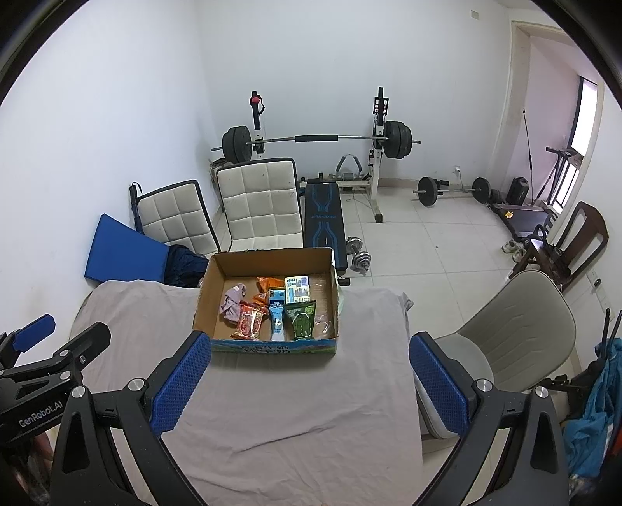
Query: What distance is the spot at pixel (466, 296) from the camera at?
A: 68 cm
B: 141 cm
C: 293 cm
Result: B: 141 cm
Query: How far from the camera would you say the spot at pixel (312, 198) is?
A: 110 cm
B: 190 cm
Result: B: 190 cm
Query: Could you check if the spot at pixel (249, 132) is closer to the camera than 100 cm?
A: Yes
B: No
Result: B: No
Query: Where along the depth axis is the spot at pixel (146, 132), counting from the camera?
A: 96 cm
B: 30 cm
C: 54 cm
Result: A: 96 cm
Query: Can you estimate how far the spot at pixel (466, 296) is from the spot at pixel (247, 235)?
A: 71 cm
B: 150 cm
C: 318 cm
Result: B: 150 cm
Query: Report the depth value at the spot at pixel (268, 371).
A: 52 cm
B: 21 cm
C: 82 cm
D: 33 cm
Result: A: 52 cm
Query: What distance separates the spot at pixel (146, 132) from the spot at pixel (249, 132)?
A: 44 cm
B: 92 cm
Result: B: 92 cm
